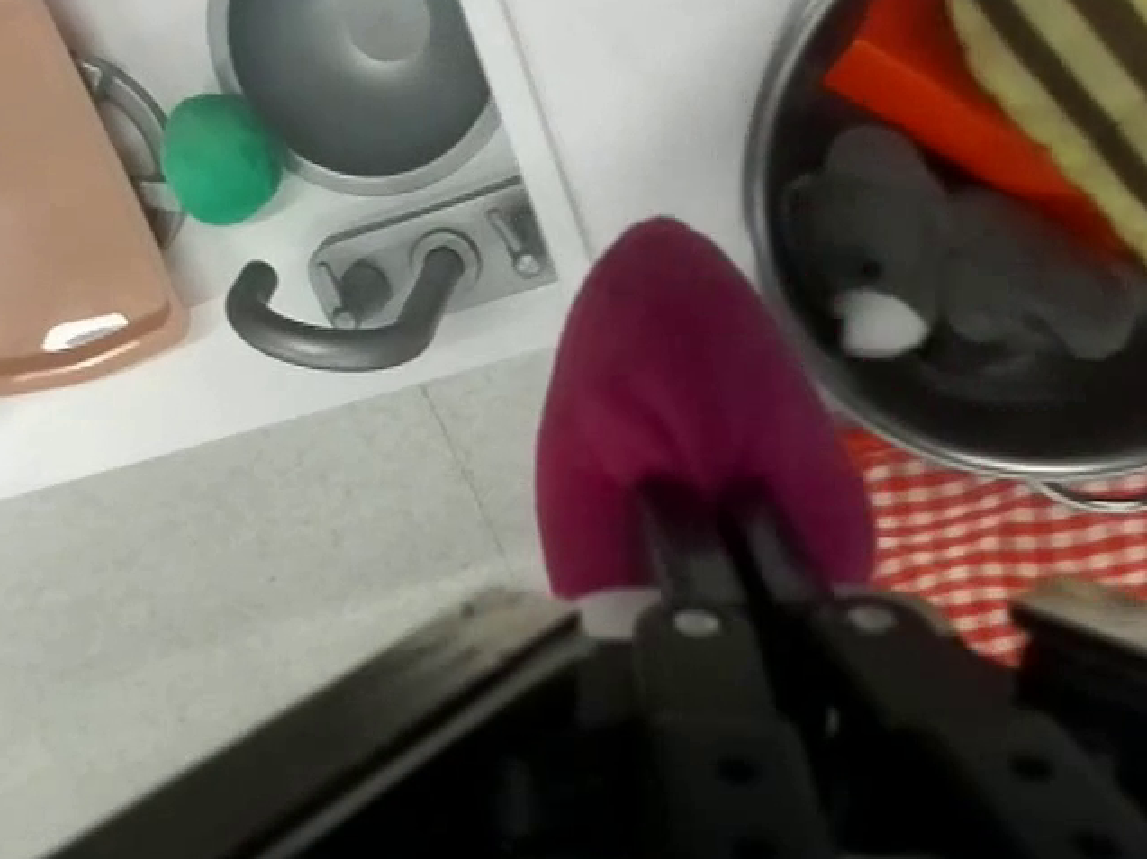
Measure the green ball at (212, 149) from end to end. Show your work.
Physical size ≈ 6.6 cm
Endpoints: (180, 103), (256, 210)
Apparent size = √((256 − 180)² + (210 − 103)²) = 131 px
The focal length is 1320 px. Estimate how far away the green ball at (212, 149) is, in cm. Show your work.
Depth = focal length × physical size / apparent size = 1320 × 6.6 / 131 = 66.5 cm
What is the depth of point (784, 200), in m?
0.276
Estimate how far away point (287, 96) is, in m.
0.705
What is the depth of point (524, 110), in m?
0.302
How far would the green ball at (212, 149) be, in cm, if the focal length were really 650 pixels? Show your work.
Depth = focal length × physical size / apparent size = 650 × 6.6 / 131 = 32.7 cm
